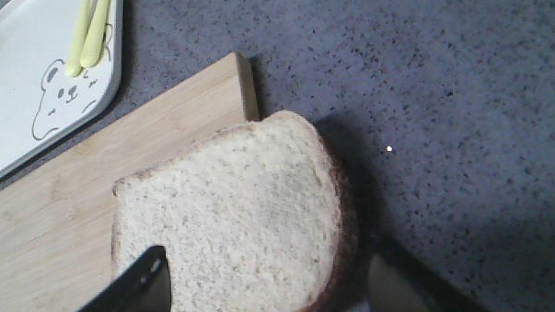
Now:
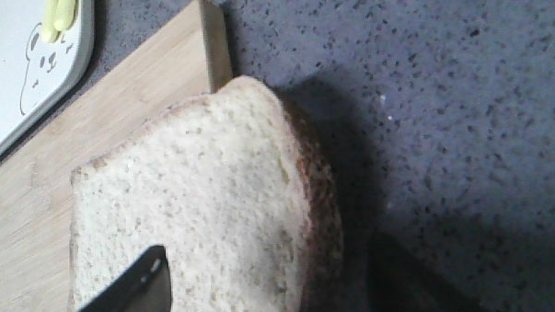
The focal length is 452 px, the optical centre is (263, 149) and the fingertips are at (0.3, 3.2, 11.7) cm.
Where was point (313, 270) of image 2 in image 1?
[341, 244]
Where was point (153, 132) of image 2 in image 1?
[201, 149]
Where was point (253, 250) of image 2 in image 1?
[292, 234]
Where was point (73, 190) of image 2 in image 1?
[114, 197]
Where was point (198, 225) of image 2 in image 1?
[243, 219]
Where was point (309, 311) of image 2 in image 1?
[338, 273]
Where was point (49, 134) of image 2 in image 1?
[74, 155]
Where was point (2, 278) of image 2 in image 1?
[12, 283]
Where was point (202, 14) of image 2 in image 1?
[238, 64]
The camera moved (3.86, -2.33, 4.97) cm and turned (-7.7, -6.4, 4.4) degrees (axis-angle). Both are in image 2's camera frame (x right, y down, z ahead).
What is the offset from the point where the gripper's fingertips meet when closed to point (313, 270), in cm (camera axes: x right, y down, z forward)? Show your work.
In image 1: (341, 244)
Lens distortion: small
Corrected for the turn = (341, 244) rotated by (7.7, 6.4, -4.4) degrees = (397, 175)
Shift in y = 175 - 270 = -95 px
Pixels from centre = 175 - 149 = 26 px
Depth = (focal length × move down - pixels from centre × move ahead) / shift = (452 × (-2.33) - 26 × 4.97) / (-95) = (-1053.16 - 129.22) / (-95) = -1182.38 / (-95) = 12.4 cm
Right of the camera = (x - centre x) × depth / focal length = (313 - 263) × 12.4 / 452 = 1.4 cm
Down from the camera = (y - centre y) × depth / focal length = (270 - 149) × 12.4 / 452 = 3.3 cm
From the fingertips = (right, down, depth) - fingertips = (1.4, 3.3, 12.4) - (0.3, 3.2, 11.7) = (1.1, 0.1, 0.7) cm
Between the fingers? maybe
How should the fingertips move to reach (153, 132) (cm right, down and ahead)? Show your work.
In image 1: (201, 149)
Lens distortion: small
Corrected for the turn = (201, 149) rotated by (7.7, 6.4, -4.4) degrees = (249, 91)
Shift in x = 249 - 153 = 96 px
Pixels from centre = 249 - 263 = -14 px
Depth = (focal length × move right - pixels from centre × move ahead) / shift = (452 × 3.86 - (-14) × 4.97) / 96 = (1744.72 - (-69.58)) / 96 = 1814.3 / 96 = 18.9 cm
Right of the camera = (x - centre x) × depth / focal length = (153 - 263) × 18.9 / 452 = -4.6 cm
Down from the camera = (y - centre y) × depth / focal length = (132 - 149) × 18.9 / 452 = -0.7 cm
From the fingertips = (right, down, depth) - fingertips = (-4.6, -0.7, 18.9) - (0.3, 3.2, 11.7) = (-4.9, -3.9, 7.2) cm
Between the fingers? no
